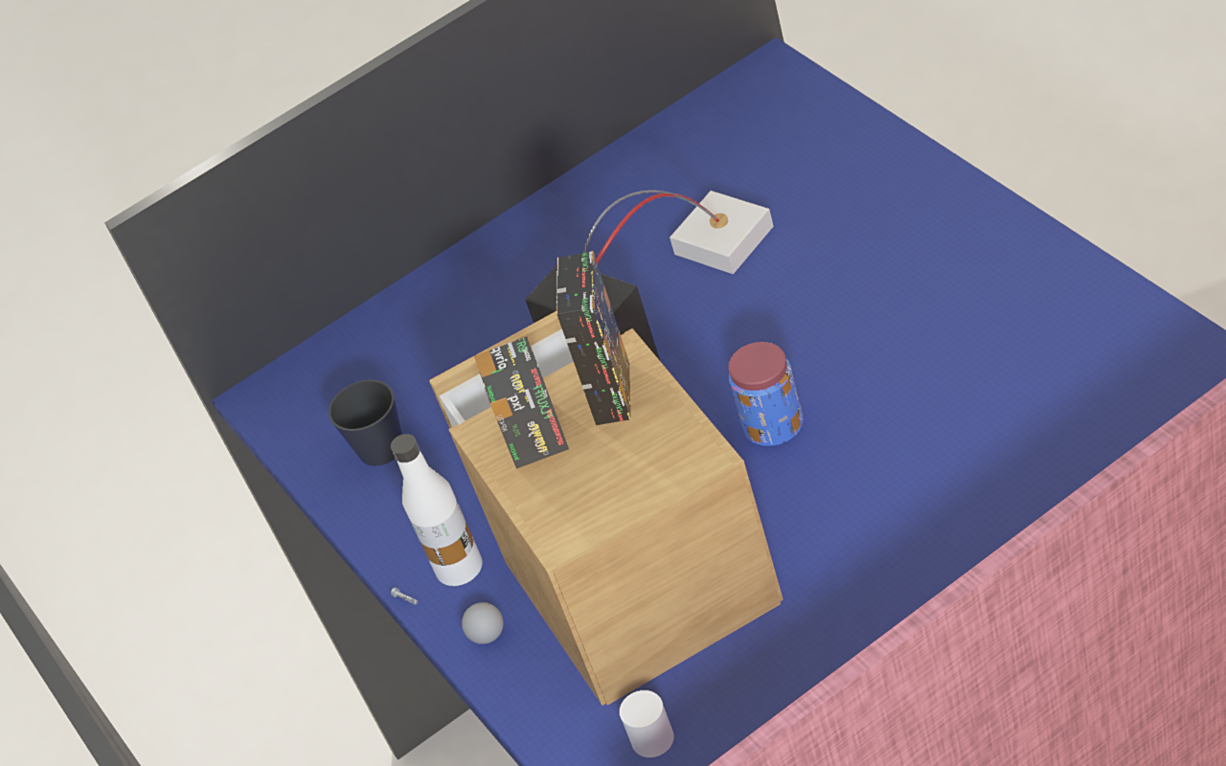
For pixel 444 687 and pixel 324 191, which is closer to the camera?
pixel 324 191

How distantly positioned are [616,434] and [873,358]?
0.473m

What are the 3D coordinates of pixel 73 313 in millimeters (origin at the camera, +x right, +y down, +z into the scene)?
(-1148, -148, 4575)

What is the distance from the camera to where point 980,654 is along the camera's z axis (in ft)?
7.098

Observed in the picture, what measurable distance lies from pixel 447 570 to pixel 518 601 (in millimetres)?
96

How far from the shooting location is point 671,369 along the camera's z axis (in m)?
2.793

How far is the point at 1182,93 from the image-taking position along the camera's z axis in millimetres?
4247

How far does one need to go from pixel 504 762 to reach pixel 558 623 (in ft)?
3.789

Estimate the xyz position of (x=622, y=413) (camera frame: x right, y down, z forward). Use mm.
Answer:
(10, 34, 2392)

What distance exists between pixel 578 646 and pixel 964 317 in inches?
28.04

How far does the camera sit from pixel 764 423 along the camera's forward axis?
8.615 ft

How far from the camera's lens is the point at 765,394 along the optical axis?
2589 millimetres

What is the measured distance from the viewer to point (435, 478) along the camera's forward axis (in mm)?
2524

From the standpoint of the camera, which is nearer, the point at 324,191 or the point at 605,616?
the point at 605,616

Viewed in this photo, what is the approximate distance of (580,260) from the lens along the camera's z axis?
2329mm

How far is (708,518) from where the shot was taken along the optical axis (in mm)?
2343

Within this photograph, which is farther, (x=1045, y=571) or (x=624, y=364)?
(x=624, y=364)
